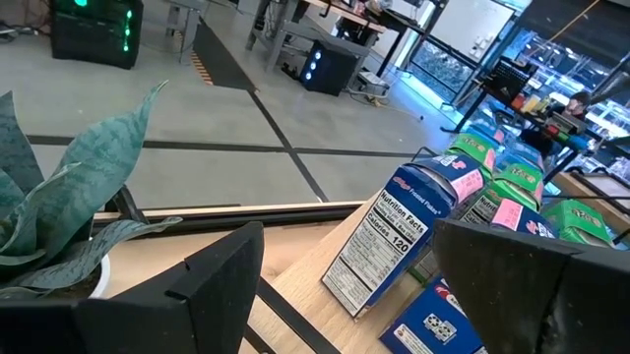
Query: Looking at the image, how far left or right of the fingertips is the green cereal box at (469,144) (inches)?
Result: To line the gripper up with the green cereal box at (469,144), it needs to move 4.6in right.
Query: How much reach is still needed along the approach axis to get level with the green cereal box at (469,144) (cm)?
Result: Measured along the approach axis, the fingertips are short of the green cereal box at (469,144) by 16.7cm.
